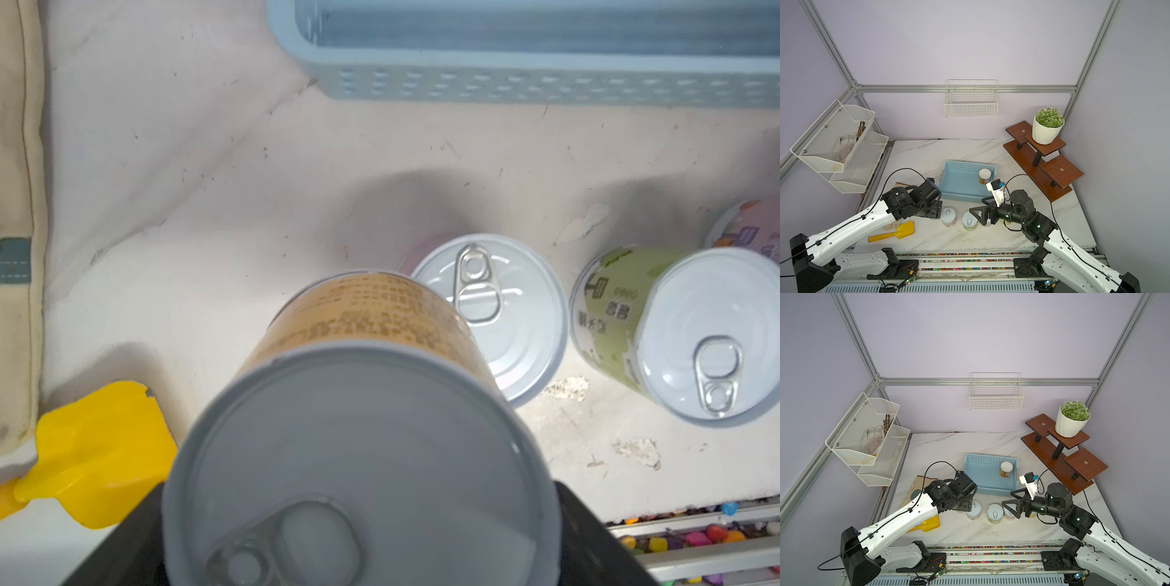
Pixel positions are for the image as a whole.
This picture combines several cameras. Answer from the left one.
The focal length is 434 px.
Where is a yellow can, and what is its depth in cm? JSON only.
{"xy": [359, 470], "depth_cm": 8.0}
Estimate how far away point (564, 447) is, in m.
0.256
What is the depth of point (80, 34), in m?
0.237
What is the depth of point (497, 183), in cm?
24.5
